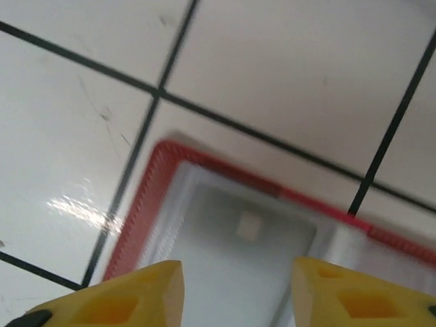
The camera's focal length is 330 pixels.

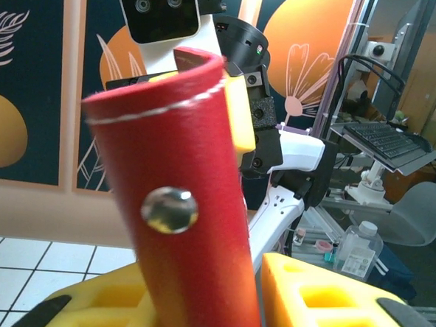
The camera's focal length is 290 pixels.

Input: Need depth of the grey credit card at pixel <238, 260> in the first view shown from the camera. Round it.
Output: 15 cm
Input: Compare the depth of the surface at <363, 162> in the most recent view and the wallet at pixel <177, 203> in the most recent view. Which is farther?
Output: The surface at <363, 162> in the most recent view
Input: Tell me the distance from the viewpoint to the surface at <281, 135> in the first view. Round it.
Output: 14 cm
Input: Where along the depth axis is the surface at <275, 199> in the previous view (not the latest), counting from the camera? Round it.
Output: 14 cm
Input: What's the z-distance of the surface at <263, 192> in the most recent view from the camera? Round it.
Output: 78 cm
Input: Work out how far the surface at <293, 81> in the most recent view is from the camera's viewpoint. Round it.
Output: 69 cm
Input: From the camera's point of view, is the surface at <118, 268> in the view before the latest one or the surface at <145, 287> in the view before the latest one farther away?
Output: The surface at <118, 268> in the view before the latest one
